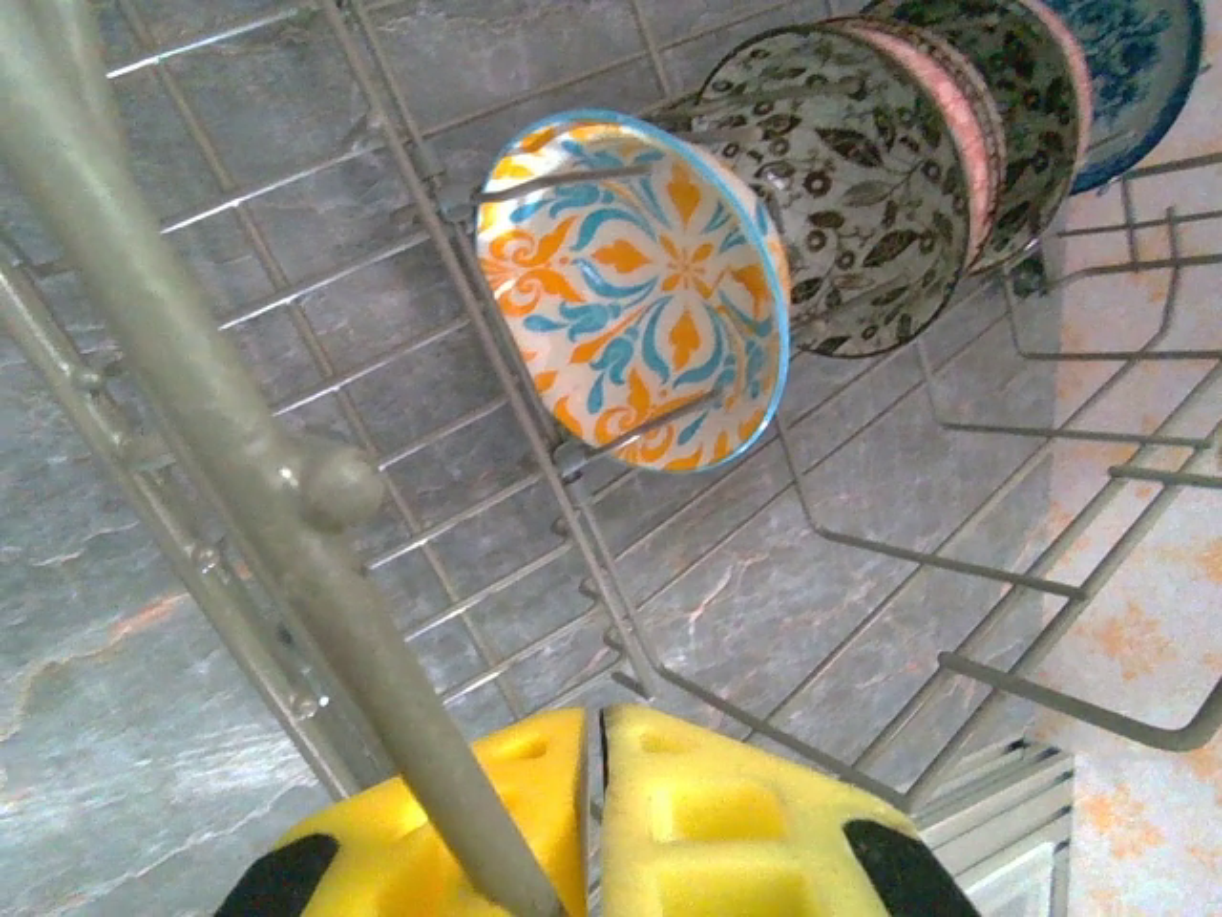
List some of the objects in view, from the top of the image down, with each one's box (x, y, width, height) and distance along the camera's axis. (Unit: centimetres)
1. metal dish rack: [0, 0, 1222, 810]; 4.2 cm
2. blue patterned bowl: [1044, 0, 159, 193]; 33.0 cm
3. black floral bowl: [867, 0, 223, 271]; 27.3 cm
4. pink bowl: [1020, 0, 72, 170]; 26.7 cm
5. pink bowl: [827, 19, 174, 243]; 22.3 cm
6. black floral bowl: [693, 25, 279, 332]; 28.2 cm
7. orange patterned bowl: [477, 111, 312, 361]; 27.3 cm

